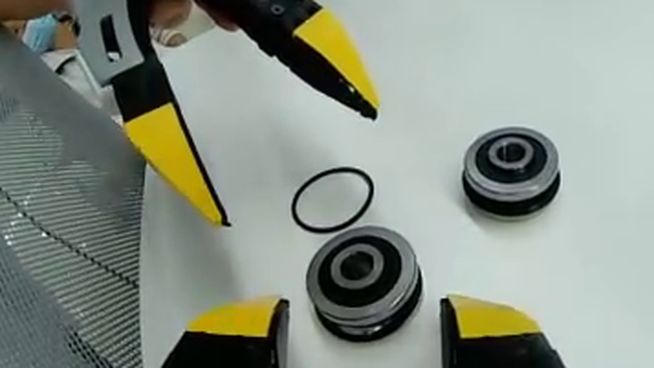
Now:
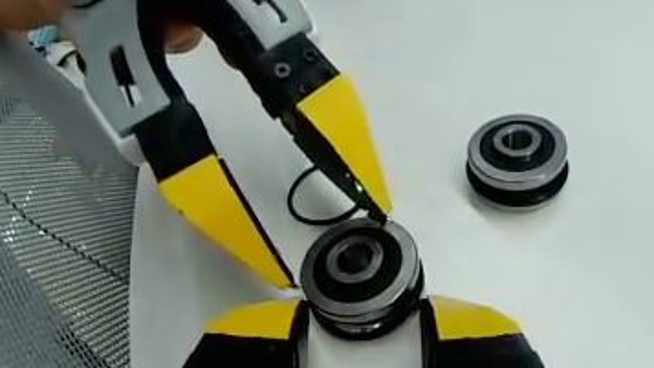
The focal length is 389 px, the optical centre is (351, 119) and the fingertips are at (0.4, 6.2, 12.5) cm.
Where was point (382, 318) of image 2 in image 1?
[383, 321]
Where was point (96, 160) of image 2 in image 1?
[101, 164]
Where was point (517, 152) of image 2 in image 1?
[511, 165]
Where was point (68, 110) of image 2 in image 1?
[70, 113]
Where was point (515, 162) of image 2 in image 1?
[509, 174]
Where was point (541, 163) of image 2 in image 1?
[534, 175]
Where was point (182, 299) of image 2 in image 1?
[195, 303]
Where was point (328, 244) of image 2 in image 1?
[332, 251]
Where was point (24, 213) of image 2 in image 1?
[31, 217]
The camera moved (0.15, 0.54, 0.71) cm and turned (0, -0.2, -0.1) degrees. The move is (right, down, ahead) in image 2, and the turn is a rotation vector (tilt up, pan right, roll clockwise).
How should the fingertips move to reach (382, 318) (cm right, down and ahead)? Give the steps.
In image 1: (383, 321)
Lens distortion: too large to triangulate
Estimated depth ≈ 10.9 cm
Right of the camera ≈ 1.0 cm
Down from the camera ≈ 6.2 cm
Offset = (right, down, depth) − fingertips = (1.0, 6.2, 10.9) − (0.4, 6.2, 12.5) = (0.6, 0.0, -1.6) cm
Would the fingertips close on that exact spot? yes
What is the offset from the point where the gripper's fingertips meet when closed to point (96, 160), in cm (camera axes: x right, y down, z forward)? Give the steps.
In image 1: (101, 164)
Lens distortion: too large to triangulate
Estimated depth ≈ 24.1 cm
Right of the camera ≈ -18.8 cm
Down from the camera ≈ 3.0 cm
Offset = (right, down, depth) − fingertips = (-18.8, 3.0, 24.1) − (0.4, 6.2, 12.5) = (-19.2, -3.2, 11.6) cm
Would the fingertips close on that exact spot? no
